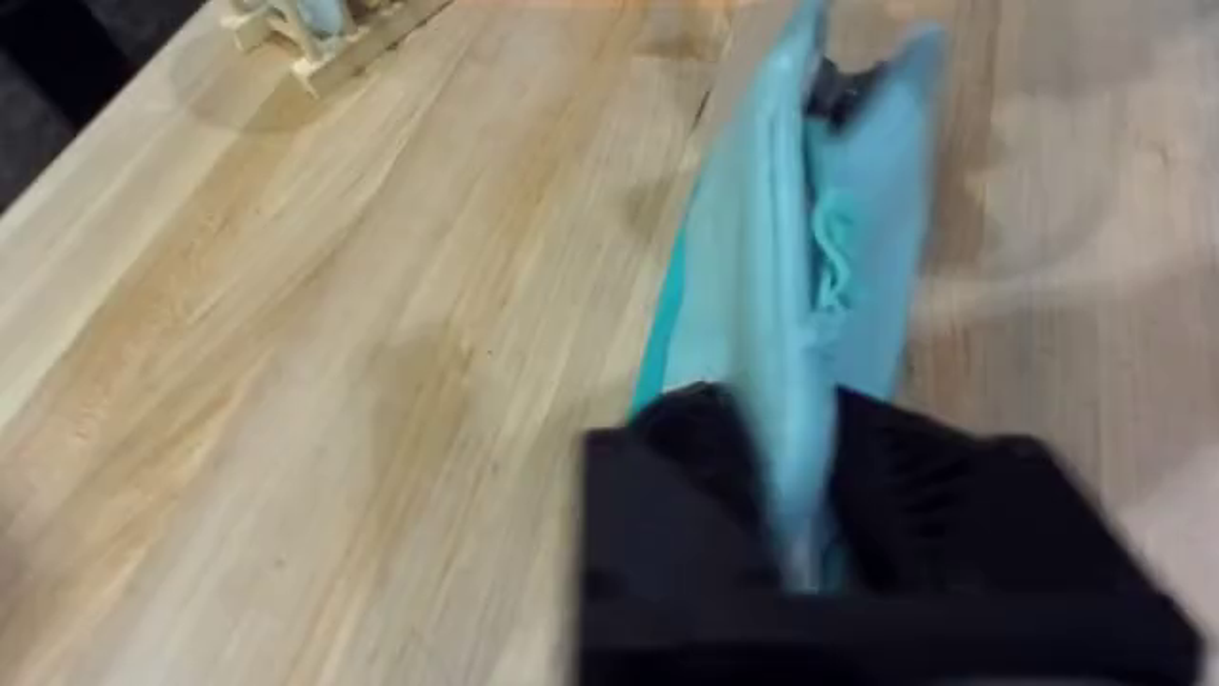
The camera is 24.4 centimeters above the work surface.
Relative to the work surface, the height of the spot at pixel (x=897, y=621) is 15.3 centimeters.
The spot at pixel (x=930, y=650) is 15.3 centimeters above the work surface.
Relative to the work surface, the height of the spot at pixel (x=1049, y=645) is 15.3 centimeters.
